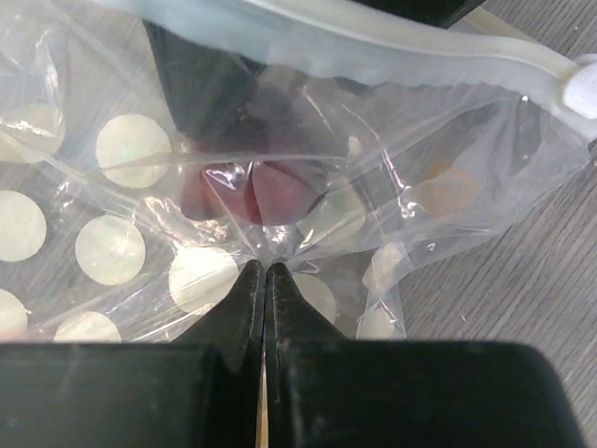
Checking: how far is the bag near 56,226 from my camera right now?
Maybe 0.18 meters.
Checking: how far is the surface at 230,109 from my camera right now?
Maybe 0.11 meters.
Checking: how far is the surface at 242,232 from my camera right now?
Maybe 0.17 meters.
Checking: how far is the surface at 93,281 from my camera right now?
Maybe 0.18 meters.
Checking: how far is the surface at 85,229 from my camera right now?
Maybe 0.18 meters.
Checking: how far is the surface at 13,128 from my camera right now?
Maybe 0.17 meters.
